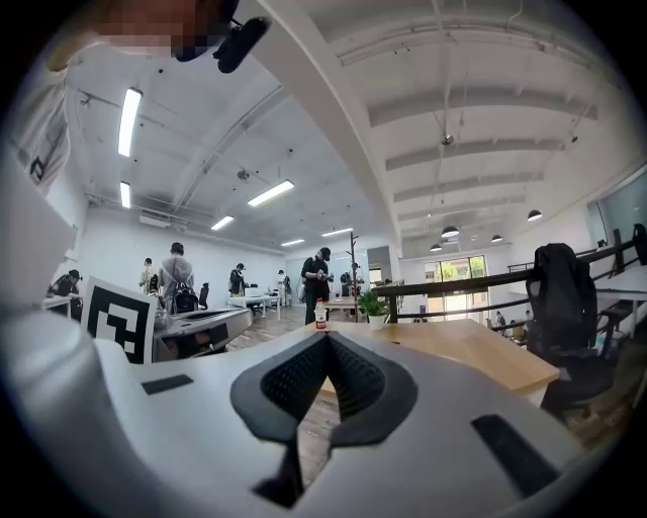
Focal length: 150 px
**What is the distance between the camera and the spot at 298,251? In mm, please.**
7139

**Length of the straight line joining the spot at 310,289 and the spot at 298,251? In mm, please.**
4397

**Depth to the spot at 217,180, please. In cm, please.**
325.1

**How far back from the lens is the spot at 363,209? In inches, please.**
225.6

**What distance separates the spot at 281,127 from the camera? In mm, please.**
2199

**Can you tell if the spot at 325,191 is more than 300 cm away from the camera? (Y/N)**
Y

